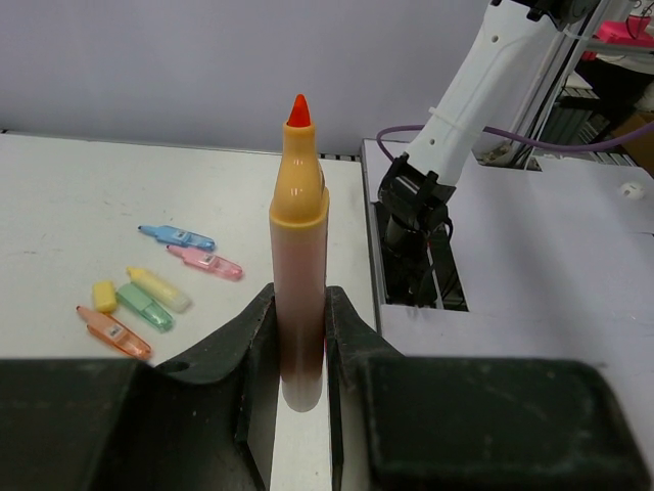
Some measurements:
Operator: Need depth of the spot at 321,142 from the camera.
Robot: Roughly 0.794m.
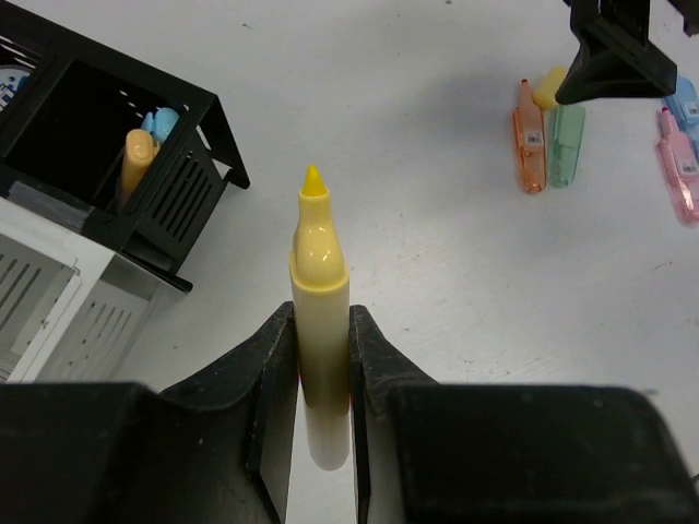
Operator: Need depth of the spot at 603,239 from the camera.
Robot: Roughly 0.382m.
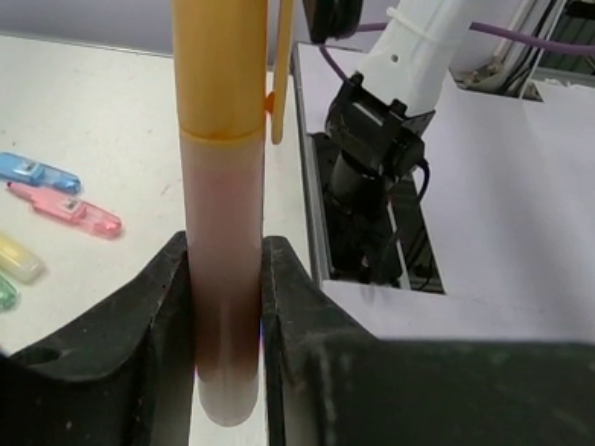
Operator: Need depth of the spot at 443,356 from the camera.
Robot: Roughly 0.036m.
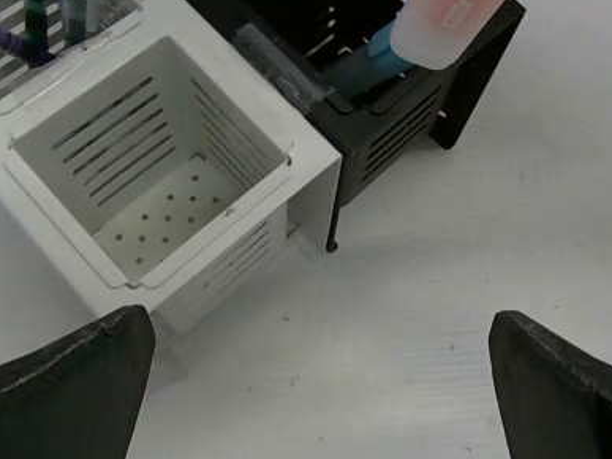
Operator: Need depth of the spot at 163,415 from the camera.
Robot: Roughly 0.331m.
